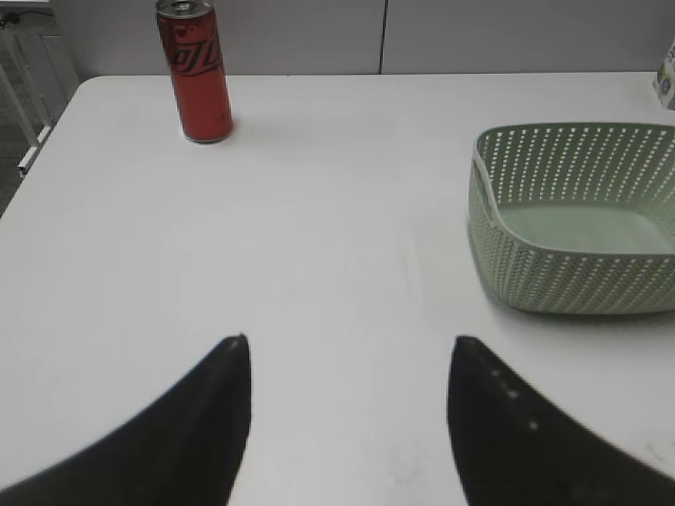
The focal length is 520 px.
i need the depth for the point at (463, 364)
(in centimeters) 10.5 centimeters
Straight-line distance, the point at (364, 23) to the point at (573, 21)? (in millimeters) 261 millimeters
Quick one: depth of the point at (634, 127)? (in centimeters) 46.1 centimeters
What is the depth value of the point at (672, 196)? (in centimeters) 47.3 centimeters
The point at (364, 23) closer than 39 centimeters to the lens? nope
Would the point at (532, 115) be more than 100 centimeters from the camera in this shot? nope
